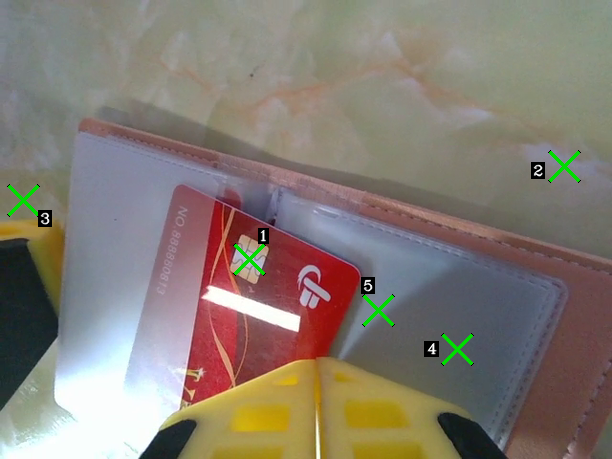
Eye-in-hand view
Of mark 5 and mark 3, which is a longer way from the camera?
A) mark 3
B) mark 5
A
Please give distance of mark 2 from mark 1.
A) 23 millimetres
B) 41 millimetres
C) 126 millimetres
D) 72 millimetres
D
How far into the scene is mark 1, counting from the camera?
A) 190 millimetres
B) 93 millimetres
B
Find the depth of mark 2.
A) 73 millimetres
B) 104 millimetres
A
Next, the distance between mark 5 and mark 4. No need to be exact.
18 millimetres
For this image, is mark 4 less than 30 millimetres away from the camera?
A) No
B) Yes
A
